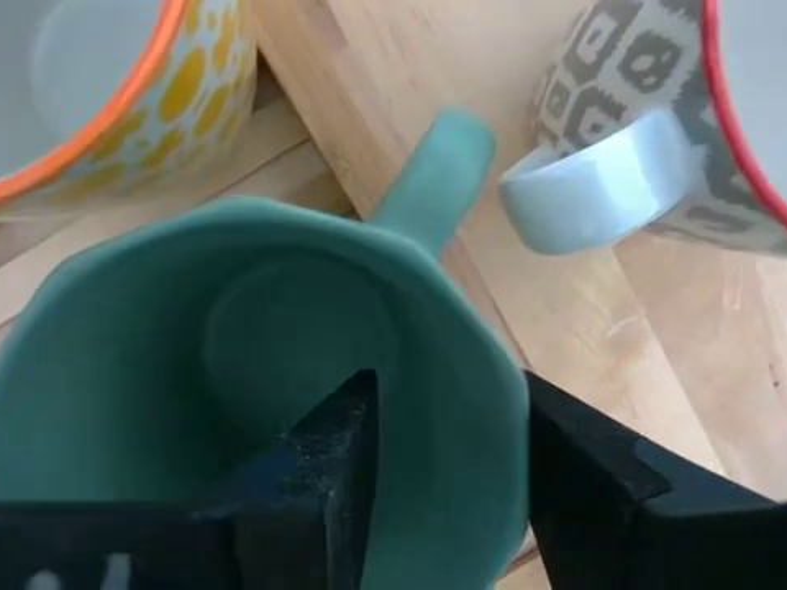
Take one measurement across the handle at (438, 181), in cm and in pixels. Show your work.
Physical size ~ 1.5 cm
Edges: (408, 161), (472, 204)
Size in pixels = sqrt((472 - 408)**2 + (204 - 161)**2) = 77 px
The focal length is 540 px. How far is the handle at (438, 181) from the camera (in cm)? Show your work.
Distance = focal length * physical size / size in pixels = 540 * 1.5 / 77 = 10.5 cm
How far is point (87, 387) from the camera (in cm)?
10.2
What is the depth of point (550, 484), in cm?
8.4
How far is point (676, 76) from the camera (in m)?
0.09
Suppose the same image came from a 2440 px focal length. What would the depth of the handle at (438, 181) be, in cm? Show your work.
Distance = focal length * physical size / size in pixels = 2440 * 1.5 / 77 = 47.5 cm
